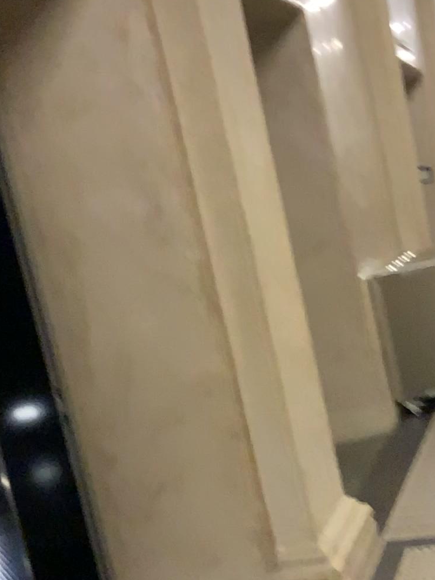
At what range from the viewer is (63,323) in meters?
3.62

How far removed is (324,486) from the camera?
12.6 feet

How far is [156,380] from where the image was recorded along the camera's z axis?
3.61m

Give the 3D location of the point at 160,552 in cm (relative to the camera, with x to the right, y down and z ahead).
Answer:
(-23, 104, 369)

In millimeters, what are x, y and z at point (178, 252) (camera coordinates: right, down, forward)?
(-147, -140, 3567)

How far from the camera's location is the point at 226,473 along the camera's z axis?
11.9 ft

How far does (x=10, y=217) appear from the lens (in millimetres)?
3588

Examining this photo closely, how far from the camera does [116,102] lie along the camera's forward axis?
3529 millimetres

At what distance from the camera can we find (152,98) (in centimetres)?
352

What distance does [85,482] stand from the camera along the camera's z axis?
3.68m

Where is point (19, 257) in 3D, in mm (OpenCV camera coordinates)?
(-747, -122, 3594)

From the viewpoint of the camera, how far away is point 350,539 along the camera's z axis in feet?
12.6
